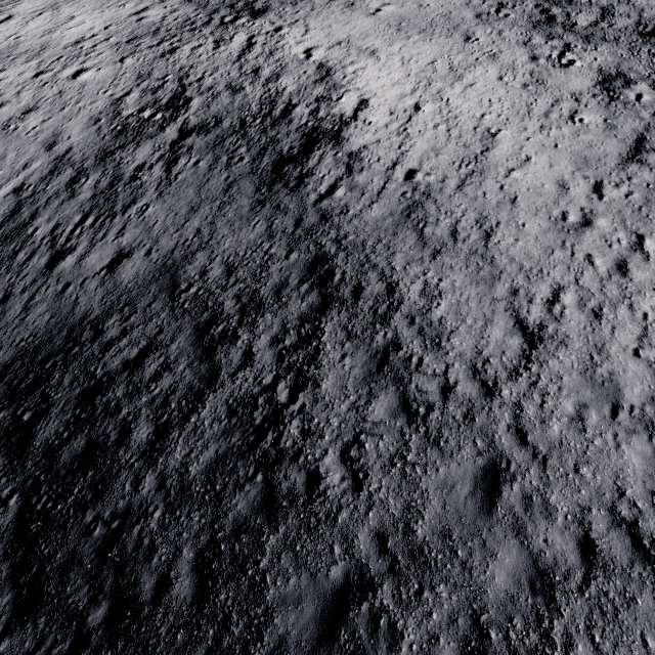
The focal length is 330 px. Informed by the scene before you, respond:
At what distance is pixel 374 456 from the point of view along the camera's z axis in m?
8.17

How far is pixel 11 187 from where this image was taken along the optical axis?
54.0ft

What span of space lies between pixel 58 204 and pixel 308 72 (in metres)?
15.3

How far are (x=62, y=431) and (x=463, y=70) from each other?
82.1ft

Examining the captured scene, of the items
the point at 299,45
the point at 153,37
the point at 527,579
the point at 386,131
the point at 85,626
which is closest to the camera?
the point at 527,579

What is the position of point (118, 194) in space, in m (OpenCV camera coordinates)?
(-9.64, -6.11, 15.09)

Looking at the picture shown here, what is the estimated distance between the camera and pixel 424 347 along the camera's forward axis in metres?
9.45

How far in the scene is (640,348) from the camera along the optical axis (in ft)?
28.9

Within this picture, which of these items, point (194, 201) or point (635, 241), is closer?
point (635, 241)

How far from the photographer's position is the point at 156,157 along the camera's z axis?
16.2 m

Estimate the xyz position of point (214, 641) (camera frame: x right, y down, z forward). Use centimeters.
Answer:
(-238, 661, 691)

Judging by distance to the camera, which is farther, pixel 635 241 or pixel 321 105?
pixel 321 105

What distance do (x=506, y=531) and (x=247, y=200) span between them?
13.9 m

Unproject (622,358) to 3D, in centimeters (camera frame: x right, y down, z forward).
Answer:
(783, 83, 868)

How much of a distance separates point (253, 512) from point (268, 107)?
18797 mm

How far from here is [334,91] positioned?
17859 millimetres

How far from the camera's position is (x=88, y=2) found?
99.0ft

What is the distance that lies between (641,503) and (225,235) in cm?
1428

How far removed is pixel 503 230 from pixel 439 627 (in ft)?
37.0

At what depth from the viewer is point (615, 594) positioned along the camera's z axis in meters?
6.30

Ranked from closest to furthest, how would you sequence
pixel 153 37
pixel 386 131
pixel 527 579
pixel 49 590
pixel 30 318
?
pixel 527 579
pixel 49 590
pixel 30 318
pixel 386 131
pixel 153 37

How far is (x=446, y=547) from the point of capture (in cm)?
703

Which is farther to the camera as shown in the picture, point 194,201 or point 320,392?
point 194,201
